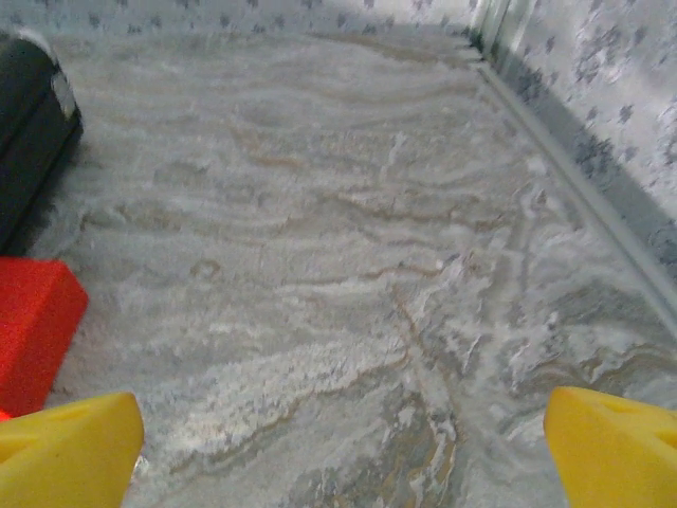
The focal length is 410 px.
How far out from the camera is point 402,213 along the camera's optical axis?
9.81 inches

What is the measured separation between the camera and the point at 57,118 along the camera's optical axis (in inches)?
8.85

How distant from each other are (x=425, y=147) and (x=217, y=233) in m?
0.158

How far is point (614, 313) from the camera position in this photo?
0.217m

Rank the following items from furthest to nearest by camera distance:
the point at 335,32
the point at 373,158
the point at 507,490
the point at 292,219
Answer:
the point at 335,32
the point at 373,158
the point at 292,219
the point at 507,490

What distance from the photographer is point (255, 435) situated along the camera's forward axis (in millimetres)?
164

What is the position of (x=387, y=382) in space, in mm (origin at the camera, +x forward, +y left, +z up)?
(182, -21, -57)

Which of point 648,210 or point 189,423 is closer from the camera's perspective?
point 189,423

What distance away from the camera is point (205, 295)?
201 millimetres

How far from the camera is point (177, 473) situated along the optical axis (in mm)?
153

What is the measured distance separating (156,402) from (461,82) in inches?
13.23

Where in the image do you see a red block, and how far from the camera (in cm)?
[32, 323], 15.5 cm

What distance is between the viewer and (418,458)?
0.538 ft

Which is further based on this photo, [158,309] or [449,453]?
[158,309]

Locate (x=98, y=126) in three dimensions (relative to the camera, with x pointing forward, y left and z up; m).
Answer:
(0.275, 0.162, 0.086)

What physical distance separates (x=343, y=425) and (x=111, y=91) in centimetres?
28.7

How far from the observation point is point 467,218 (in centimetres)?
25.2

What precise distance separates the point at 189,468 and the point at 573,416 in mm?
134
